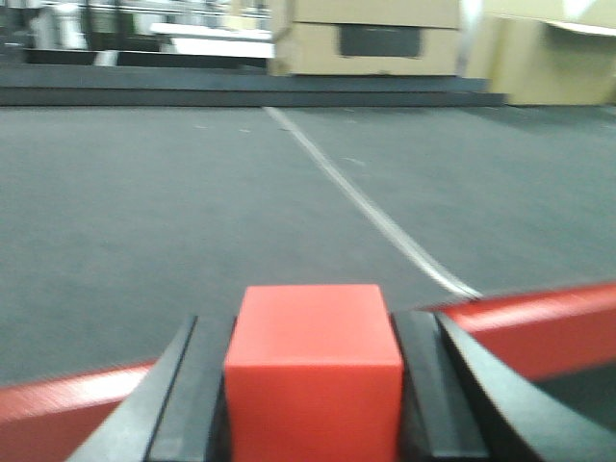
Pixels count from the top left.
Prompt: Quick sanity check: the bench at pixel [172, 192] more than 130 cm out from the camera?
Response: No.

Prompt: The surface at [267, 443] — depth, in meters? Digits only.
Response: 0.093

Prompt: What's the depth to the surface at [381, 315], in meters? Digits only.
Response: 0.104

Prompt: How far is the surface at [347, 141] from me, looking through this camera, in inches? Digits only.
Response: 41.9

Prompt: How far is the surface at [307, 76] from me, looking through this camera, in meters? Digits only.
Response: 1.293

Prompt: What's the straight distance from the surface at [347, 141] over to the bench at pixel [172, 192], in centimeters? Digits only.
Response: 45.2

